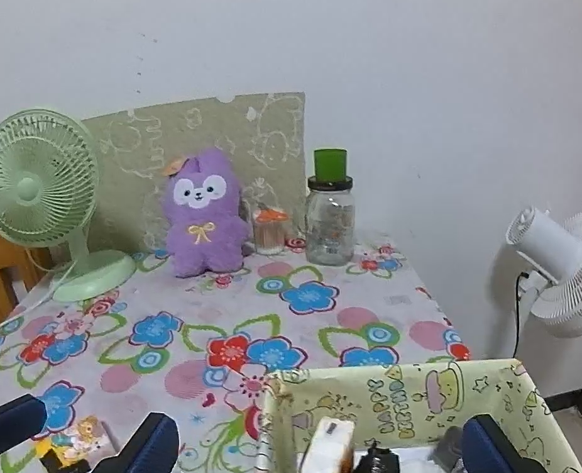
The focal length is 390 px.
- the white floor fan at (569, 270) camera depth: 24.1 inches
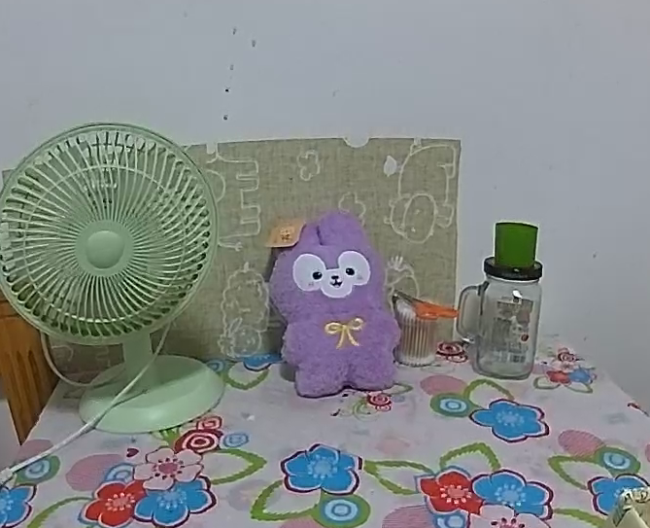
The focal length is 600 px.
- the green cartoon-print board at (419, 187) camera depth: 31.1 inches
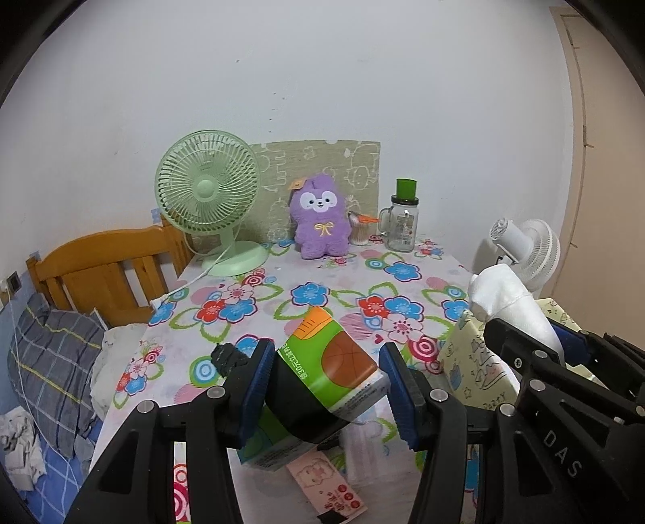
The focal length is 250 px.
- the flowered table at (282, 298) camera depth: 18.1 inches
